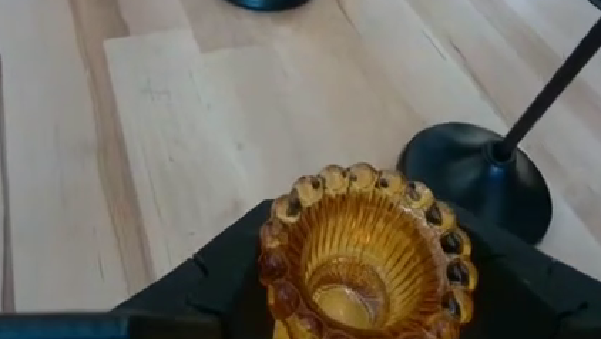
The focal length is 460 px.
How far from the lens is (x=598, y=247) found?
19.6 cm

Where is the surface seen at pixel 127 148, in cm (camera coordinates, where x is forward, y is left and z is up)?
(19.2, 7.1, 0.9)

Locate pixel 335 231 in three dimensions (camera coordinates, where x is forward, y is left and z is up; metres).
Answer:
(0.088, -0.007, -0.012)

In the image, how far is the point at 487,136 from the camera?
0.665 feet

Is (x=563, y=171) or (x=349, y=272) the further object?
(x=563, y=171)

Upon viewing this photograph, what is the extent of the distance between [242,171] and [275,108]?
0.038 m

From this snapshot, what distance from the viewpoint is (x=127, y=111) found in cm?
20.3

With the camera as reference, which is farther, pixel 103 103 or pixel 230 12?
pixel 230 12

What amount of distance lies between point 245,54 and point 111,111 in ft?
0.233

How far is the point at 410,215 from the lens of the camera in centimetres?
8.3

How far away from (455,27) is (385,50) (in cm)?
5.5

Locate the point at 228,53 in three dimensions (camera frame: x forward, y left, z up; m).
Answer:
(0.232, 0.036, 0.059)

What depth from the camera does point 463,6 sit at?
28.4 centimetres

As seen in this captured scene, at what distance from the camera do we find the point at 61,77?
0.208 metres

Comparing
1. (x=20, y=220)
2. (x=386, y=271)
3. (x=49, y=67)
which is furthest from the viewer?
(x=49, y=67)

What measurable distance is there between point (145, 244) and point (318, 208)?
10.8cm

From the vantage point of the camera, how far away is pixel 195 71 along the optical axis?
22.1 cm

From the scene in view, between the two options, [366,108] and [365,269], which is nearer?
[365,269]

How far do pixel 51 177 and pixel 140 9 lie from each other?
107mm

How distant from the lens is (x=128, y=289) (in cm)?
16.1

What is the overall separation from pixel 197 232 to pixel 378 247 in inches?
4.05

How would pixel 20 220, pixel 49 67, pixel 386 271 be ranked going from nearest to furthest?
1. pixel 386 271
2. pixel 20 220
3. pixel 49 67

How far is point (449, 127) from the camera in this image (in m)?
0.210
